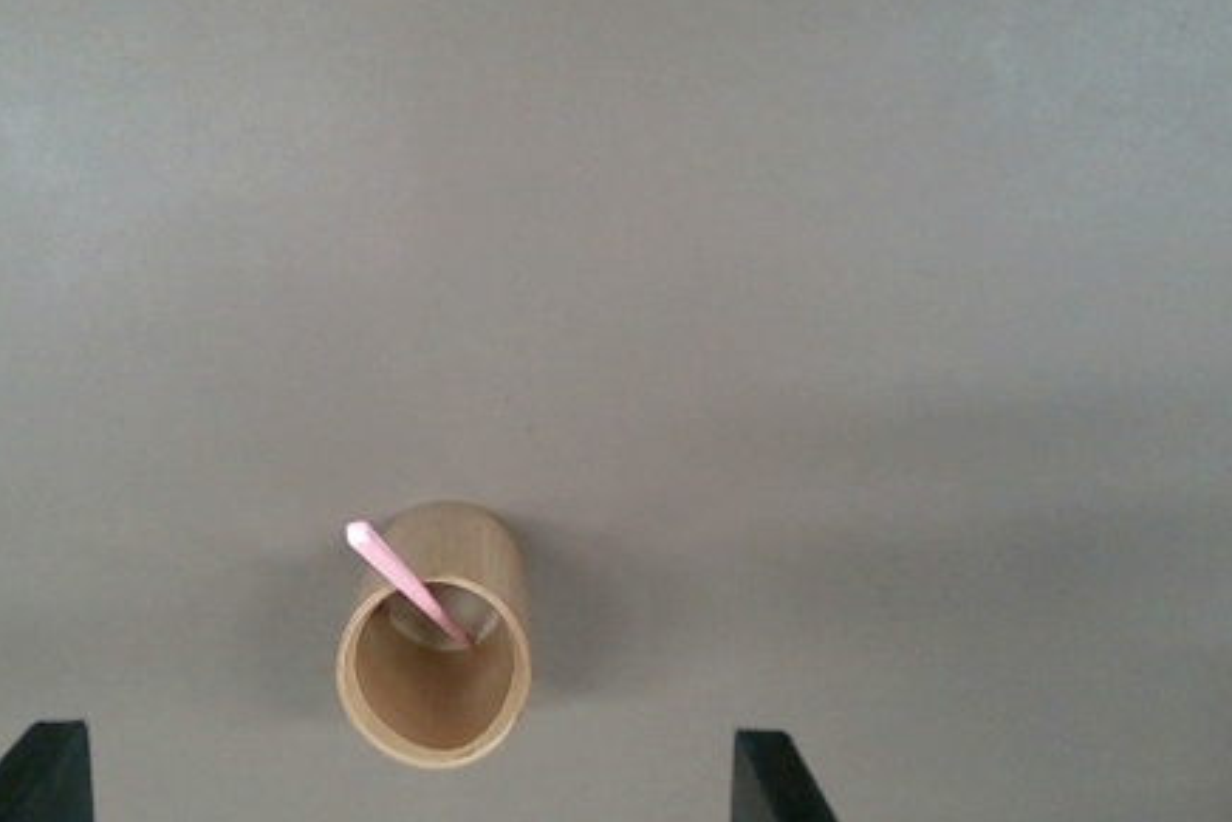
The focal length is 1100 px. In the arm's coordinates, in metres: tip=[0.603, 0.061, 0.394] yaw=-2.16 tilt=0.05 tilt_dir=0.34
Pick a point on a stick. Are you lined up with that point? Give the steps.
Stick: pixel (411, 586)
Where the gripper would land: (495, 404)
Gap right in the picture: about -0.029 m
Gap up in the picture: about -0.053 m
Picture right, in the arm's axes = (cos(yaw), sin(yaw)) = (cos(-2.16), sin(-2.16)) = (-0.556, -0.831)
Picture up, in the arm's axes = (-sin(yaw), cos(yaw)) = (0.831, -0.556)
Move = gap right * picture right + gap up * picture up = -0.029 * (-0.556, -0.831) + (-0.053) * (0.831, -0.556) = (-0.028, 0.054) m
Target = tip + move = (0.603, 0.061) + (-0.028, 0.054) = (0.575, 0.115) m
Distance to move = sqrt((-0.028)^2 + 0.054^2) = 0.061 m
Lined up (within 0.02 m)? 0.061 >= 0.02, so no
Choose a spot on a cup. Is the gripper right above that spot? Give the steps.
Cup: pixel (436, 679)
Where the gripper would land: (495, 404)
Gap right in the picture: about -0.027 m
Gap up in the picture: about -0.127 m
Picture right, in the arm's axes = (cos(yaw), sin(yaw)) = (cos(-2.16), sin(-2.16)) = (-0.556, -0.831)
Picture up, in the arm's axes = (-sin(yaw), cos(yaw)) = (0.831, -0.556)
Move = gap right * picture right + gap up * picture up = -0.027 * (-0.556, -0.831) + (-0.127) * (0.831, -0.556) = (-0.091, 0.093) m
Target = tip + move = (0.603, 0.061) + (-0.091, 0.093) = (0.512, 0.154) m
Distance to move = sqrt((-0.091)^2 + 0.093^2) = 0.130 m
Lined up (within 0.02 m)? 0.130 >= 0.02, so no
